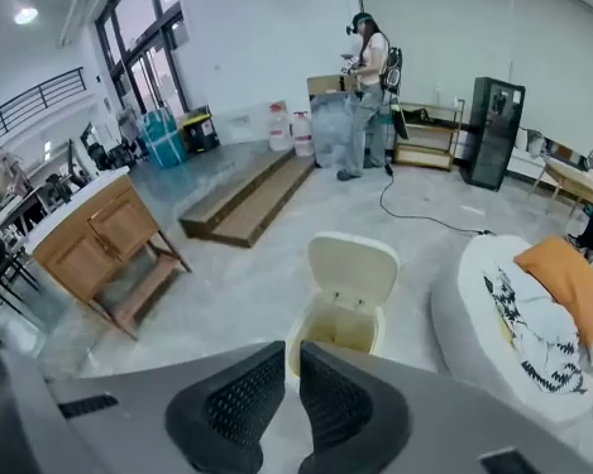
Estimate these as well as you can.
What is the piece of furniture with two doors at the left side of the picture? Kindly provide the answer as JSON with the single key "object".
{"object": "wooden cabinet"}

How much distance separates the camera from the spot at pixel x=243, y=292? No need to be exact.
3 ft, roughly.

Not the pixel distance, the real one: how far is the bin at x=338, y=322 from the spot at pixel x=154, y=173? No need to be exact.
About 12 ft, straight-line.

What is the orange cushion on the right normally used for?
It is normally used to provide comfort and support when someone sits or reclines.

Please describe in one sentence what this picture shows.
A gripper is positioned above an open cream-coloured bin in a spacious room containing a wooden cabinet, a low set of wooden steps, a white padded seat with an orange cushion, and a person standing in the background wearing a head-mounted device and a backpack.

